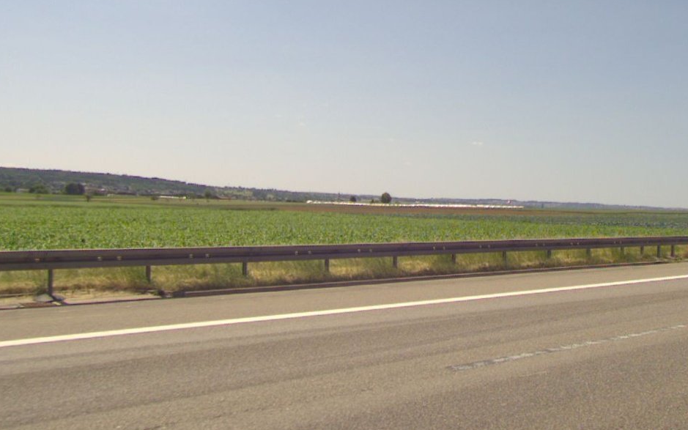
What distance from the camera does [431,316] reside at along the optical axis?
10502 mm

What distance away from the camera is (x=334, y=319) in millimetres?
10223

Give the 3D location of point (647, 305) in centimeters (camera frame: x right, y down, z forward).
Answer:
(503, 144, 1192)

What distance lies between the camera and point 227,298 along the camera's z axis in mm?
12615

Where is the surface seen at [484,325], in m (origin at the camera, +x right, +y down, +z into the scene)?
(1.88, 1.41, 9.63)

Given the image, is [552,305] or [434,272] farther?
[434,272]

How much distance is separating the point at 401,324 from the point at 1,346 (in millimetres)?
4810

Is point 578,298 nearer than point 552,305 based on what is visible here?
No

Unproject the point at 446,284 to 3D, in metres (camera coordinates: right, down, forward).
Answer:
(2.18, 1.41, 15.32)

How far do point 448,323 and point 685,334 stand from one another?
9.82ft

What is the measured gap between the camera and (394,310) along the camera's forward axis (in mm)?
11104

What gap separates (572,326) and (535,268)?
9291 mm

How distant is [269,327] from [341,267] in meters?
7.84

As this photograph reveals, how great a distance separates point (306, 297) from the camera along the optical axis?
1284cm

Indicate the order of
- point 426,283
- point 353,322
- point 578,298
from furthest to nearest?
point 426,283, point 578,298, point 353,322

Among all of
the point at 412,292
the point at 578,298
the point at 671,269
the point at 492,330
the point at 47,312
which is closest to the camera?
the point at 492,330

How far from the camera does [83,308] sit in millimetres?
11104

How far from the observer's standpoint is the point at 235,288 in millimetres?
13391

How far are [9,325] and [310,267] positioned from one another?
22.9 ft

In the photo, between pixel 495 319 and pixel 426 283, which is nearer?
pixel 495 319

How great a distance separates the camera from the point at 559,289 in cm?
1436

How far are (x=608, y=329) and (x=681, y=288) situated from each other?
6.19 metres

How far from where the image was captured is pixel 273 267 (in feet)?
49.8
